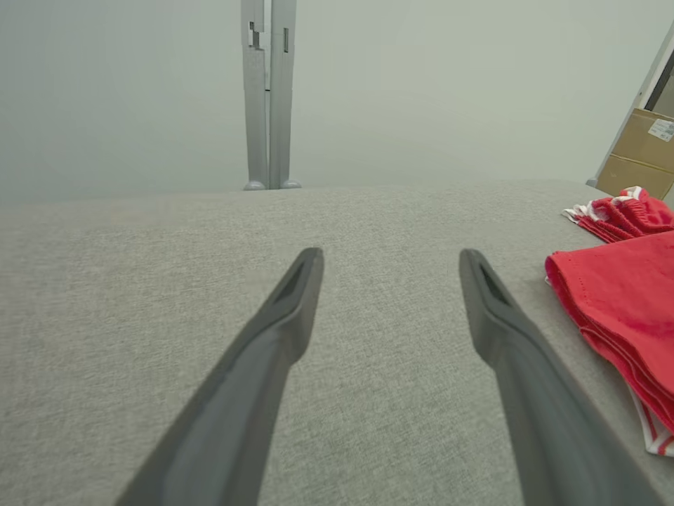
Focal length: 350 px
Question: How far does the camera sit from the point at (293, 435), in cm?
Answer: 16

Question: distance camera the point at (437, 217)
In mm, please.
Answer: 350

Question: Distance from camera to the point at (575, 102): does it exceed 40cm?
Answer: yes

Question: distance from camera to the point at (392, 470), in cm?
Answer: 15

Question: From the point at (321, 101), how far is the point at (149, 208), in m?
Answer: 0.40

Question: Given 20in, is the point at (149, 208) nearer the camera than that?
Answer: yes

